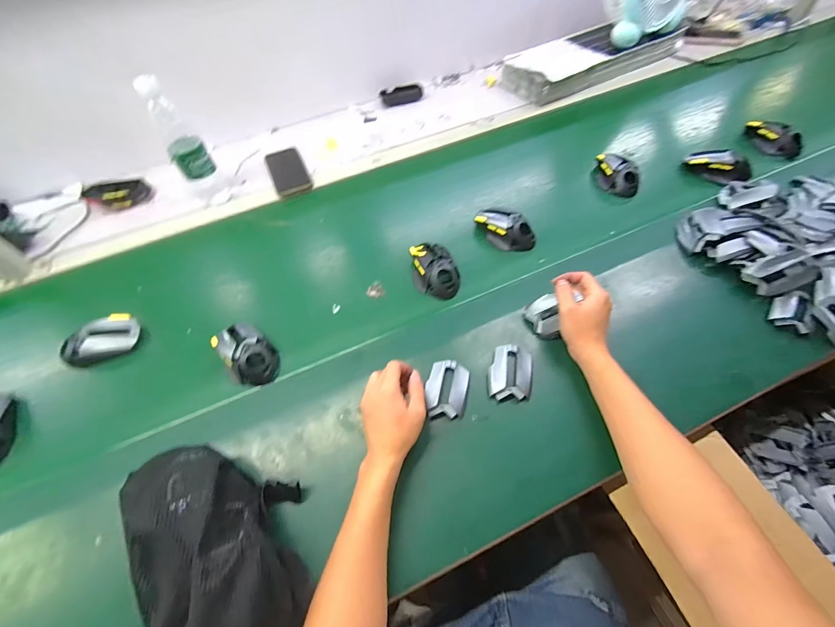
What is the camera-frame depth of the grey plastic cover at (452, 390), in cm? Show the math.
Edge pixels: (450, 360), (451, 419)
Real size parallel to the image plane ≈ 8.3 cm
Size in the image = √((451 − 450)² + (419 − 360)²) = 59 px
Focal length ≈ 360 px
Depth = focal length × real size / size in the image = 360 × 8.3 / 59 = 50.6 cm
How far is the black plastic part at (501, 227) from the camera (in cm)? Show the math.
Edge pixels: (474, 222), (535, 235)
Real size parallel to the image plane ≈ 11.1 cm
Size in the image = √((535 − 474)² + (235 − 222)²) = 62 px
Depth = focal length × real size / size in the image = 360 × 11.1 / 62 = 64.5 cm
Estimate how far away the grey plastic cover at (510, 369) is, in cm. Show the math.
Edge pixels: (510, 344), (510, 399)
Real size parallel to the image plane ≈ 7.7 cm
Size in the image = 399 − 344 = 55 px
Depth = focal length × real size / size in the image = 360 × 7.7 / 55 = 50.4 cm
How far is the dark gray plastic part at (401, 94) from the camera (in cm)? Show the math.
Edge pixels: (380, 100), (423, 90)
Real size parallel to the image plane ≈ 11.4 cm
Size in the image = √((423 − 380)² + (100 − 90)²) = 44 px
Depth = focal length × real size / size in the image = 360 × 11.4 / 44 = 93.3 cm
